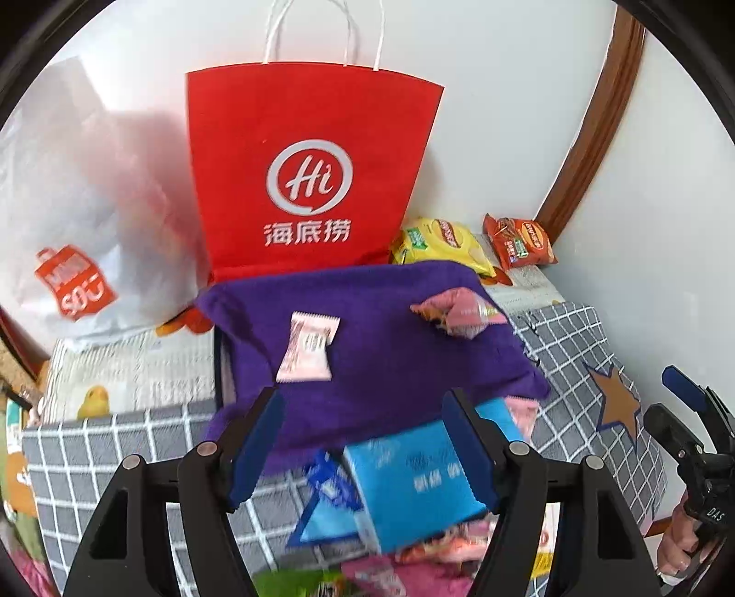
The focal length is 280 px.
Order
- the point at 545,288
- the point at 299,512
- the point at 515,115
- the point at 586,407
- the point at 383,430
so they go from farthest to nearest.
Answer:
the point at 545,288 > the point at 515,115 > the point at 586,407 > the point at 383,430 > the point at 299,512

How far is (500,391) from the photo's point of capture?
0.26 m

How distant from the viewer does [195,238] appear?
0.29 metres

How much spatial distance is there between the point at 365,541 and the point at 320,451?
9.0 cm

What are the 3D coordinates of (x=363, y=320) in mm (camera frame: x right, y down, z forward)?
(1, 2, 337)

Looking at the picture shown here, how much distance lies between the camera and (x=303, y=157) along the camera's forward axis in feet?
0.75

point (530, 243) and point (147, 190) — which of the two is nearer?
point (147, 190)

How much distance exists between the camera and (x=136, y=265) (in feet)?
0.68

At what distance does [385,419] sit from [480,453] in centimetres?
19.6

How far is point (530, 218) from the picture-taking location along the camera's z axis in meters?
0.57

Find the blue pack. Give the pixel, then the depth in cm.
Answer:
(414,487), 17.3 cm

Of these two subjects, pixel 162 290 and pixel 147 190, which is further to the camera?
pixel 162 290

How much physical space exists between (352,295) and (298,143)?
0.639 feet

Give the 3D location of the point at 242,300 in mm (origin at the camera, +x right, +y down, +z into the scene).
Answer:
(-138, -21, 305)

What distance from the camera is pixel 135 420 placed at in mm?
196

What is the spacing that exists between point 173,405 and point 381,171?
31.5cm

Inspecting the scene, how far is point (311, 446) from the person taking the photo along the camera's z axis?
21.4 centimetres

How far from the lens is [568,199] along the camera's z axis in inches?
19.02
